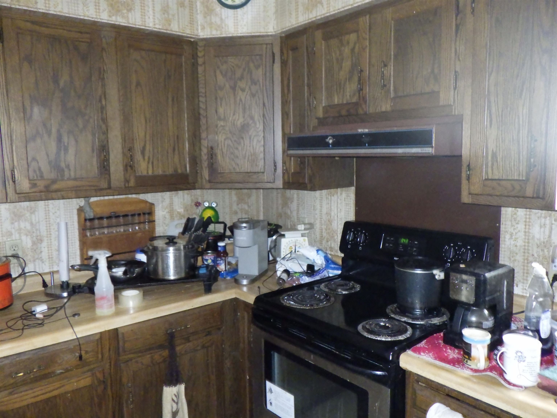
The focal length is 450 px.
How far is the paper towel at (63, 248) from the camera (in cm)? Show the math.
Opposite edges: (62, 221), (64, 281)
Physical size: about 29.0 cm
Size in pixels = sqrt((64 - 62)^2 + (281 - 221)^2) = 60 px
Distance = focal length * physical size / size in pixels = 450 * 29.0 / 60 = 217.5 cm
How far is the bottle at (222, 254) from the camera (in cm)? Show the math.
Opposite edges: (223, 241), (220, 271)
Physical size: about 16.8 cm
Size in pixels = sqrt((223 - 220)^2 + (271 - 241)^2) = 30 px
Distance = focal length * physical size / size in pixels = 450 * 16.8 / 30 = 252.0 cm
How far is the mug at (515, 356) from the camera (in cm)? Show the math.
Opposite edges: (518, 333), (518, 385)
Physical size: about 14.6 cm
Size in pixels = 385 - 333 = 52 px
Distance = focal length * physical size / size in pixels = 450 * 14.6 / 52 = 126.3 cm
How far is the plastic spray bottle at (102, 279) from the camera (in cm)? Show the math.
Opposite edges: (99, 250), (104, 315)
Physical size: about 26.9 cm
Size in pixels = sqrt((104 - 99)^2 + (315 - 250)^2) = 65 px
Distance = focal length * physical size / size in pixels = 450 * 26.9 / 65 = 186.2 cm
